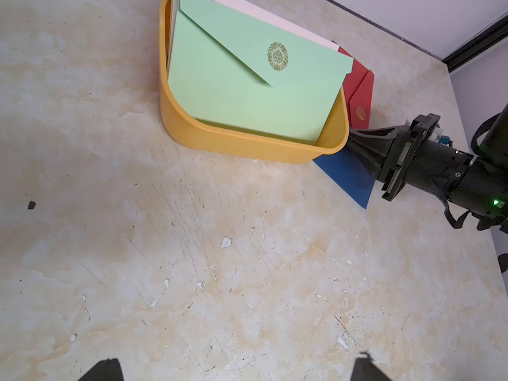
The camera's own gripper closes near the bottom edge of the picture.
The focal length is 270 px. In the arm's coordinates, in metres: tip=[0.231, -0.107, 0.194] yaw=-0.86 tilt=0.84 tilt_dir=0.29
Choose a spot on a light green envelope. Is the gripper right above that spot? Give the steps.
Light green envelope: pixel (255, 79)
Going straight down, the gripper lands at: (149, 332)
Offset right in the image ≈ 0.086 m
Offset up in the image ≈ 0.256 m
Image right, in the arm's axes = (cos(yaw), sin(yaw)) = (cos(-0.86), sin(-0.86)) = (0.652, -0.758)
Image up, in the arm's axes = (-sin(yaw), cos(yaw)) = (0.758, 0.652)
Move = offset right × image right + offset up × image up = 0.086 × (0.652, -0.758) + 0.256 × (0.758, 0.652) = (0.250, 0.102) m
Target = tip + move = (0.231, -0.107) + (0.250, 0.102) = (0.481, -0.005) m
Distance to move = √(0.250² + 0.102²) = 0.270 m
Lined up (within 0.02 m)? 0.270 ≥ 0.02, so no
